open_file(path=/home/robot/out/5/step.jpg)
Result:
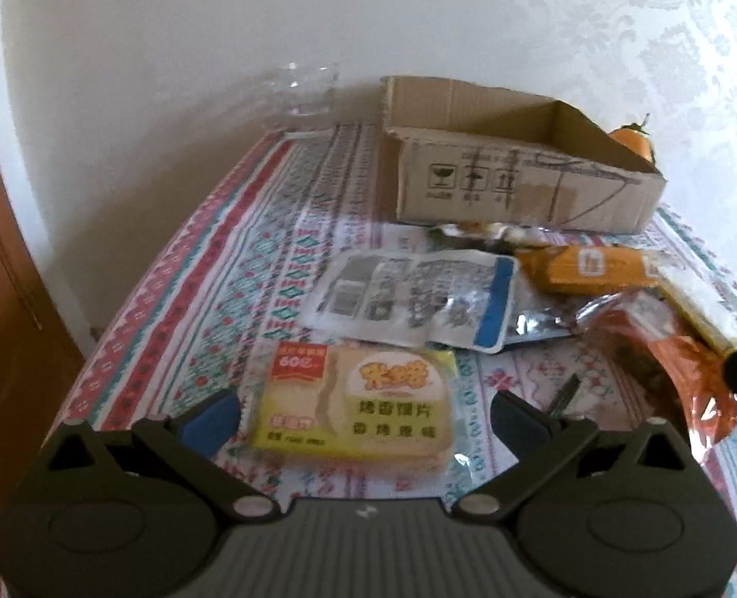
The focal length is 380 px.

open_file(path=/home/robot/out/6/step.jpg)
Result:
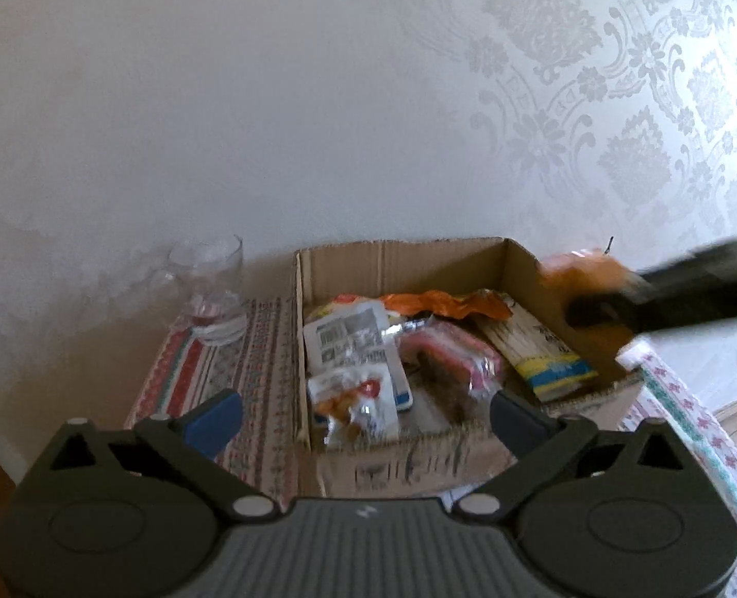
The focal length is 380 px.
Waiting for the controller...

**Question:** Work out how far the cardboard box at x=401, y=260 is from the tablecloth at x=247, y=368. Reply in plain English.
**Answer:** About 19.8 centimeters, straight-line.

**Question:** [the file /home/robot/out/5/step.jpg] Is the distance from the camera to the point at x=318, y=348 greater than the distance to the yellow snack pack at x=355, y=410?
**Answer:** Yes.

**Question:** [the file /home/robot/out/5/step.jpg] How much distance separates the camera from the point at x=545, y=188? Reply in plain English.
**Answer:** About 26.4 centimeters.

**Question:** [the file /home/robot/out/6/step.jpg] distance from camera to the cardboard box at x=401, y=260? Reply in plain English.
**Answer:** The cardboard box at x=401, y=260 sits about 41.8 centimeters away.

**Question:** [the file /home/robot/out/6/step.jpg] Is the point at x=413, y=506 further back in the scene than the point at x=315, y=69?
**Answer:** No.

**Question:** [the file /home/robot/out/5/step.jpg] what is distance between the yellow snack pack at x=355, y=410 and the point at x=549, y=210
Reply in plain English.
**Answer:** About 23.1 centimeters apart.

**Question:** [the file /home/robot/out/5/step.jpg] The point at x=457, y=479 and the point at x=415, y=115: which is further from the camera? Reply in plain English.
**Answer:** The point at x=415, y=115 is farther.

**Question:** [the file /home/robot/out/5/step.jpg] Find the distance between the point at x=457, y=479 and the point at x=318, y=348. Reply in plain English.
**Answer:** They're about 8.3 centimeters apart.

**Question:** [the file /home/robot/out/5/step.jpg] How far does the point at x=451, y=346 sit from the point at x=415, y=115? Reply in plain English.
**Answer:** It comes to 36.9 centimeters.

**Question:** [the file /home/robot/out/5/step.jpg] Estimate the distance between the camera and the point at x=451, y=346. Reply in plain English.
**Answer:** It's 19.6 centimeters away.

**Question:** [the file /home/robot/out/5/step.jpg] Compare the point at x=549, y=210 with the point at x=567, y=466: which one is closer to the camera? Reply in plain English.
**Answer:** The point at x=567, y=466, I think.

